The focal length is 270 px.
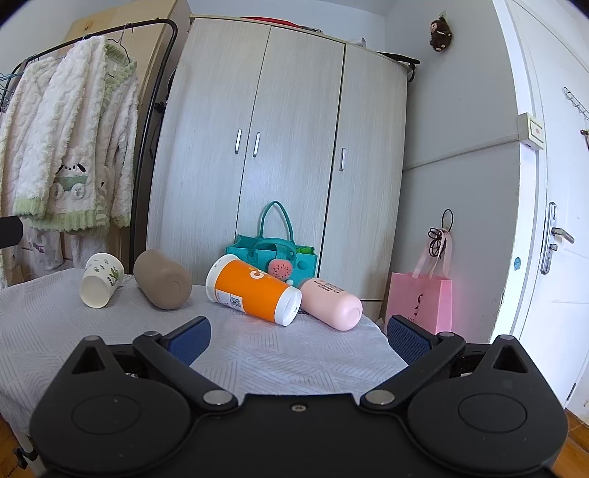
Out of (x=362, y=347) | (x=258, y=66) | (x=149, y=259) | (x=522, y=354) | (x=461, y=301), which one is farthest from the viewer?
(x=258, y=66)

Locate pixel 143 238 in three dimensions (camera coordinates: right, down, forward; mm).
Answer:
(-639, -74, 1008)

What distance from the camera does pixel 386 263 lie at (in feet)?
4.007

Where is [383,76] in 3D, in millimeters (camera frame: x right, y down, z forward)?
(410, -857, 1054)

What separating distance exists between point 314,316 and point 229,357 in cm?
19.2

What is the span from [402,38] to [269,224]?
4.683ft

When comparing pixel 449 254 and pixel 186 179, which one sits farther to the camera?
pixel 186 179

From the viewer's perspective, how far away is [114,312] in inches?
12.54

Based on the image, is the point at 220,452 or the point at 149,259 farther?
the point at 149,259

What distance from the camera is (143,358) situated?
0.071m

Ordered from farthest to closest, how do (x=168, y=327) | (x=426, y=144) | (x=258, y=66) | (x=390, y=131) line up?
(x=390, y=131) > (x=426, y=144) > (x=258, y=66) > (x=168, y=327)

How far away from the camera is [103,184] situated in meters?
0.725

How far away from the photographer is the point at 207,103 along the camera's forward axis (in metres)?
0.909

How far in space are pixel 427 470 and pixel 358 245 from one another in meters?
1.158

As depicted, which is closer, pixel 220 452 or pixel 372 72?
pixel 220 452

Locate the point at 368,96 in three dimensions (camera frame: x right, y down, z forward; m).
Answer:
(0.322, -0.722, 1.057)

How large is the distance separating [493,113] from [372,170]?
23.49 inches

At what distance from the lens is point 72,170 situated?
55.1 centimetres

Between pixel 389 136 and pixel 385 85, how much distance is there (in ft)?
0.872

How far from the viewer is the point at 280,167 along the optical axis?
102.5 centimetres

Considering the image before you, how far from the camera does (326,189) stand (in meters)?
1.084

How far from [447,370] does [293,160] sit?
1048 millimetres

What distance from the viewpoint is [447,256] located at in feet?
2.729
